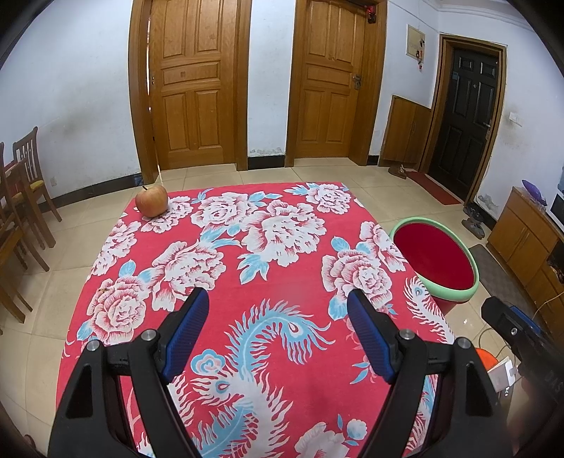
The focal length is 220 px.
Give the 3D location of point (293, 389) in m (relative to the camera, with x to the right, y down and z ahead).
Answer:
(0.015, 0.160, 0.179)

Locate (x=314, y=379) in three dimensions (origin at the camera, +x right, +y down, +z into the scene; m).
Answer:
(0.037, 0.154, 0.188)

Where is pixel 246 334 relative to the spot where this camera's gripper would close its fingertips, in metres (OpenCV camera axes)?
(-0.037, 0.082, 0.097)

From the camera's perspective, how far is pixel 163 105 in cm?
152.0

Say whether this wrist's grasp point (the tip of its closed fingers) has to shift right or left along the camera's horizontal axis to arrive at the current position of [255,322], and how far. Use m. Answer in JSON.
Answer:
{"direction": "left", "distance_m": 0.028}

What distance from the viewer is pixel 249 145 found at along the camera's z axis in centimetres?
179.7

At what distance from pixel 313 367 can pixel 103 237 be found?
1.549 meters

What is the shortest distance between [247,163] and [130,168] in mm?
1099

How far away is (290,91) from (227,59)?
63.5 cm

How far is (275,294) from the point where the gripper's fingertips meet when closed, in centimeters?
15.3

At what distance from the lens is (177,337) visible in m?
0.070

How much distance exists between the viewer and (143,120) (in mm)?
1386

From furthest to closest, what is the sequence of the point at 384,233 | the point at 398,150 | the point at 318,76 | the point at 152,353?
the point at 398,150 > the point at 318,76 > the point at 384,233 > the point at 152,353

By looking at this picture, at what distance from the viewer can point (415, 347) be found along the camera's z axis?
0.202 ft

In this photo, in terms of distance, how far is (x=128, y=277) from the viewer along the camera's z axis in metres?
0.272

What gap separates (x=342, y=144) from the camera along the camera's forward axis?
228.8cm

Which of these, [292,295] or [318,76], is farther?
[318,76]

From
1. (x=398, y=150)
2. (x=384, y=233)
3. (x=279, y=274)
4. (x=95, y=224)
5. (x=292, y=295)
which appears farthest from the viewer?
(x=398, y=150)

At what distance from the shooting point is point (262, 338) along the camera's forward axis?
0.738 ft

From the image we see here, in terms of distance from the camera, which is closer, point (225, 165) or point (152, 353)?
point (152, 353)

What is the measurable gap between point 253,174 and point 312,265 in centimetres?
166.6

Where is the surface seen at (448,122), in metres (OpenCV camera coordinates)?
(2.122, -1.384, 1.826)

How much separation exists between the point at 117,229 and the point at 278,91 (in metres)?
1.700

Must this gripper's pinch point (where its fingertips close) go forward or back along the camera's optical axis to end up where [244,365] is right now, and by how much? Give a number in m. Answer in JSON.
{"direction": "forward", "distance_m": 0.067}

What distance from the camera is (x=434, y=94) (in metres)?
1.755

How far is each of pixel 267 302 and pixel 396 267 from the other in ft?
0.716

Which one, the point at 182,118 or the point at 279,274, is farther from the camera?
the point at 182,118
